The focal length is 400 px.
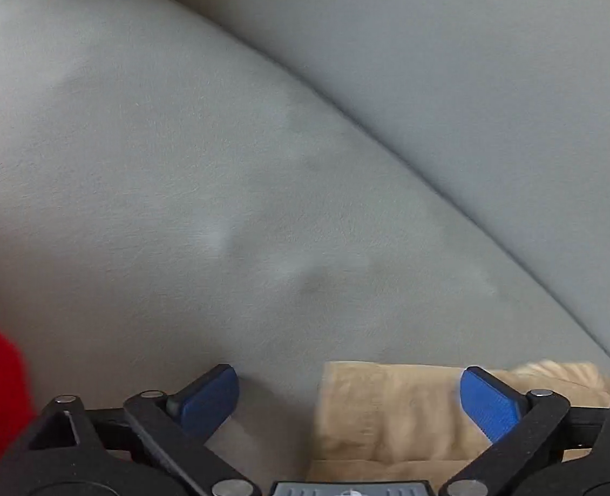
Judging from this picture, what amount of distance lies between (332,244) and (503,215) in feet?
0.515

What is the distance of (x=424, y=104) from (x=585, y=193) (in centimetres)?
13.3

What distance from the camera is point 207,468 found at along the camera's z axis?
0.065 m

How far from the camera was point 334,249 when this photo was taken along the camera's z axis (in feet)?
0.555

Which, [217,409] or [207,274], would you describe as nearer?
[217,409]

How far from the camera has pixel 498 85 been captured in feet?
0.766

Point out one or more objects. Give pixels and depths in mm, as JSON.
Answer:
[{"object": "grey sofa seat", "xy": [185, 198], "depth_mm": 152}]

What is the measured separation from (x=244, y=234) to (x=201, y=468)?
10.1 cm

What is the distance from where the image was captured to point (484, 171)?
254 millimetres

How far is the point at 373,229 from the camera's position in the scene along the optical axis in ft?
0.608

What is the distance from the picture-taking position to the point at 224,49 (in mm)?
208

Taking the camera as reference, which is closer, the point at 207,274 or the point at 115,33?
the point at 207,274

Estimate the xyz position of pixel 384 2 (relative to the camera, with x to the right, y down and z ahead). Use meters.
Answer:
(0.051, -0.177, 0.244)

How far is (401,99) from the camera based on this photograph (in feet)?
0.851

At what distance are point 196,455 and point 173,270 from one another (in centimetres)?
7.8

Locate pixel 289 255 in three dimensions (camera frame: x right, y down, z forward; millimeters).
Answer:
(-6, 3, 159)

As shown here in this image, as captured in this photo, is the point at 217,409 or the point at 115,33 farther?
the point at 115,33

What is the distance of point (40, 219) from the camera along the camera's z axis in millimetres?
123
